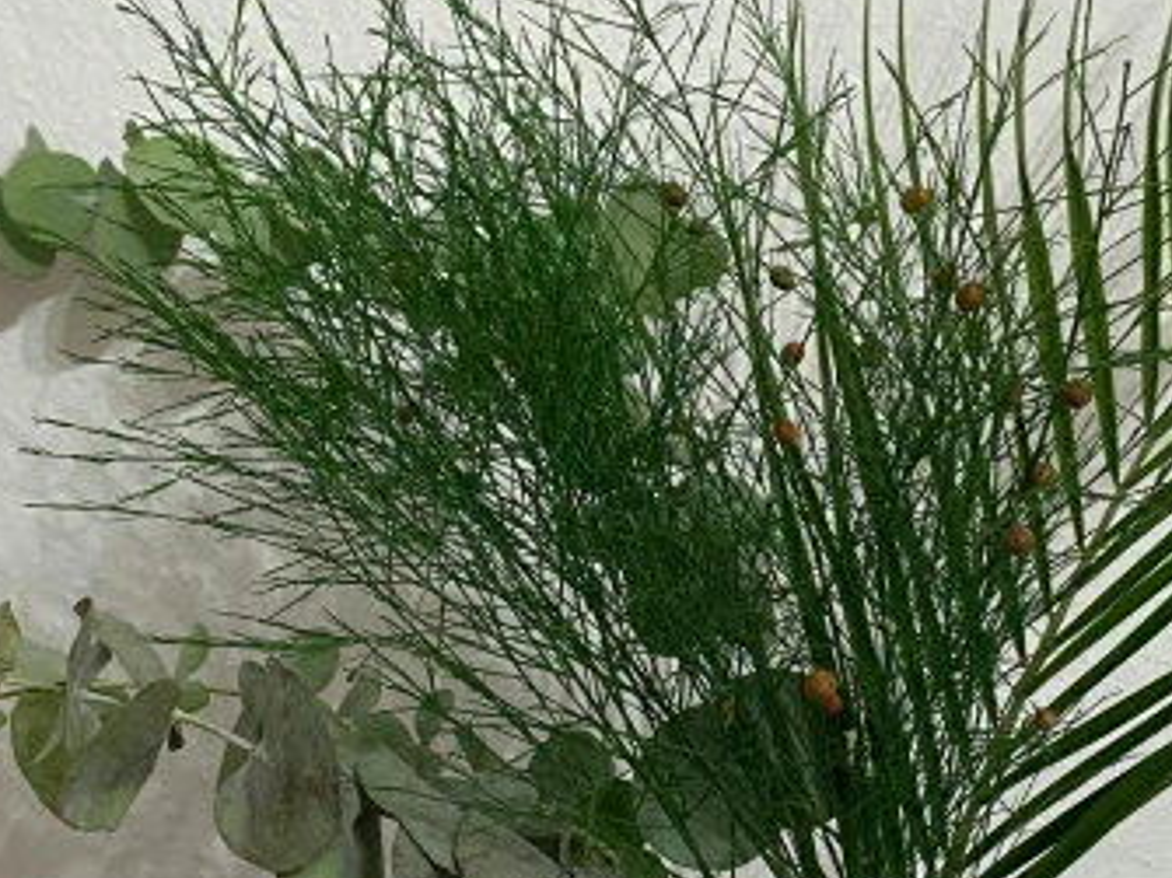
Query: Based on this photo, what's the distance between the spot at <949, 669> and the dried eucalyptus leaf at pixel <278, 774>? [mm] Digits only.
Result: 164
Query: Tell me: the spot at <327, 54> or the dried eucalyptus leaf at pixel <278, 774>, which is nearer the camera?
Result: dried eucalyptus leaf at pixel <278, 774>
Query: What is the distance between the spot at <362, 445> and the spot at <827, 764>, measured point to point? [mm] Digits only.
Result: 137
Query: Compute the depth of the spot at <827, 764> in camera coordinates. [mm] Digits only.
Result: 862
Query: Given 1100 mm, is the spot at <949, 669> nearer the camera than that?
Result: Yes.
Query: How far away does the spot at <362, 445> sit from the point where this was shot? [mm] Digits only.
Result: 870
